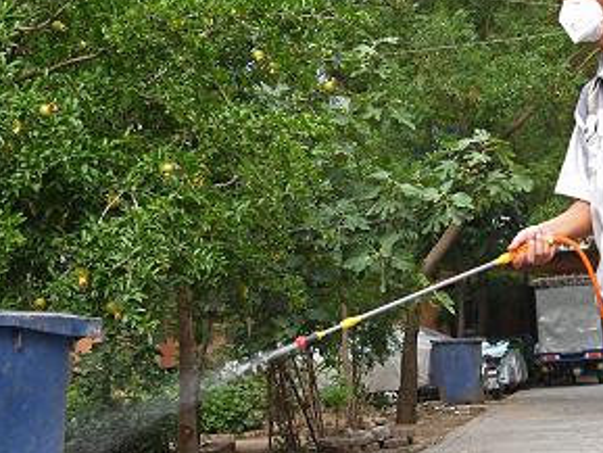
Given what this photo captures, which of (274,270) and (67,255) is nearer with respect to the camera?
(67,255)

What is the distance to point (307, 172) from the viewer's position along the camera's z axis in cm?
757

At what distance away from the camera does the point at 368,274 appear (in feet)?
34.1

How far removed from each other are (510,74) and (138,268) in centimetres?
1423

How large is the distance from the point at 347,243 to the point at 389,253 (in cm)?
33

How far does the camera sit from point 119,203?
212 inches

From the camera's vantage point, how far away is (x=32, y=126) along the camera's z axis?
502cm

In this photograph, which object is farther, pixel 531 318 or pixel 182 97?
pixel 531 318

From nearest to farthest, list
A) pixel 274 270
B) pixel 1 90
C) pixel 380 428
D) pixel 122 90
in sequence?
1. pixel 1 90
2. pixel 122 90
3. pixel 274 270
4. pixel 380 428

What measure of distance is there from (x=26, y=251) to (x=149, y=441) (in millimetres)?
7876

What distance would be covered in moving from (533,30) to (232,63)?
14.0 m

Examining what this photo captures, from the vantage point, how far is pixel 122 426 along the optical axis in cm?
1300

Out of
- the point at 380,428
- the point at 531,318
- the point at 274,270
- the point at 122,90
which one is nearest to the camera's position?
the point at 122,90

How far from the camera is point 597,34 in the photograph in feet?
12.9

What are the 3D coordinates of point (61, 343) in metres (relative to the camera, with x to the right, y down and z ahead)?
(-0.78, 0.38, 4.10)

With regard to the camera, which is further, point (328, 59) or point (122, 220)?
point (328, 59)

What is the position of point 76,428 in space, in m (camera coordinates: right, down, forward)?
(-2.35, 2.11, 13.06)

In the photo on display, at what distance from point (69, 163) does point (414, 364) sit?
13.5 meters

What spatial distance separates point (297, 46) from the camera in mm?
6645

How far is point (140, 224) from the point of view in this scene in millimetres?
5169

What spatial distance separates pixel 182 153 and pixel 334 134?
2554mm

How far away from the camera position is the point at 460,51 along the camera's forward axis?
61.0ft

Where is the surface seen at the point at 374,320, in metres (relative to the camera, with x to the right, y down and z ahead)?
(0.72, 0.93, 12.68)
